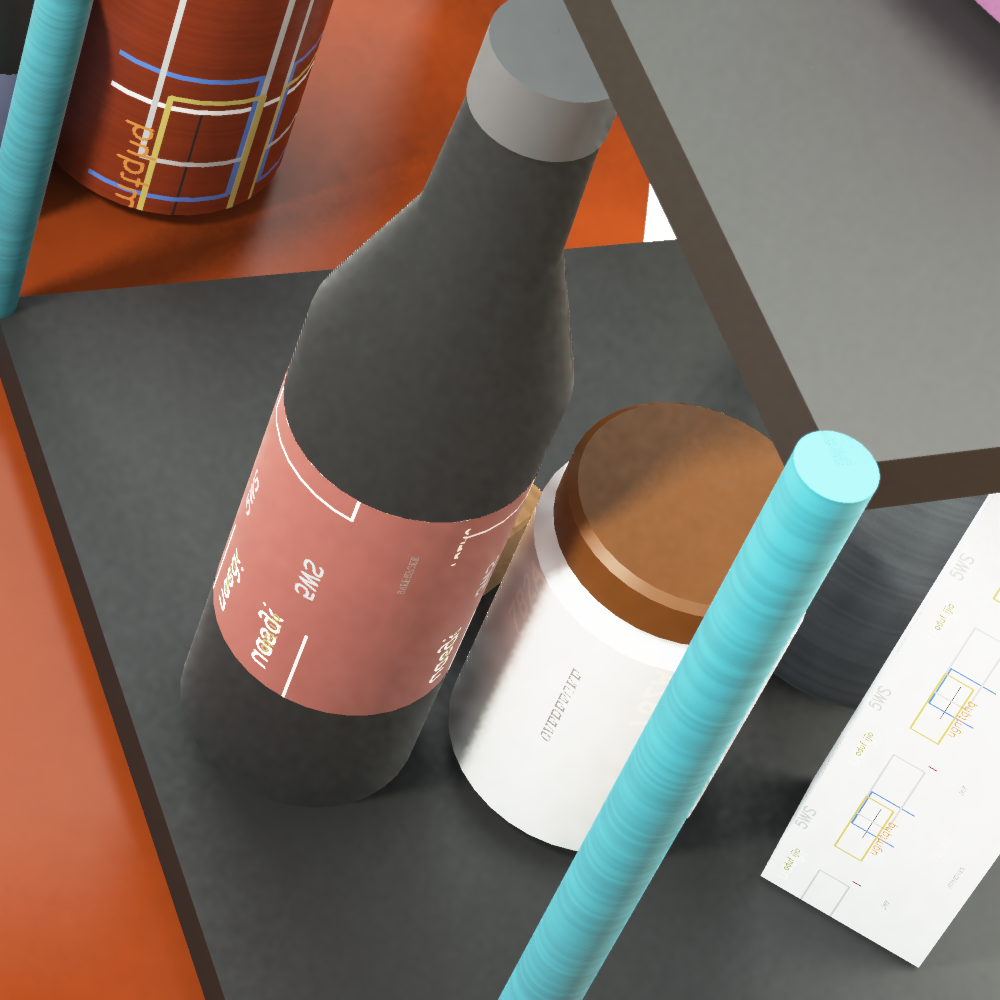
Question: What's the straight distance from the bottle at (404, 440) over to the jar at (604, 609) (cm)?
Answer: 7.9 cm

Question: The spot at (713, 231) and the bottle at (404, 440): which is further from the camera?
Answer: the bottle at (404, 440)

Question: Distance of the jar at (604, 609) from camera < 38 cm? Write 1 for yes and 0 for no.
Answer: 0

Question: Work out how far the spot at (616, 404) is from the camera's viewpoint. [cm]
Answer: 94.2 cm

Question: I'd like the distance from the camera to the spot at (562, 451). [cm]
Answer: 92.6 cm

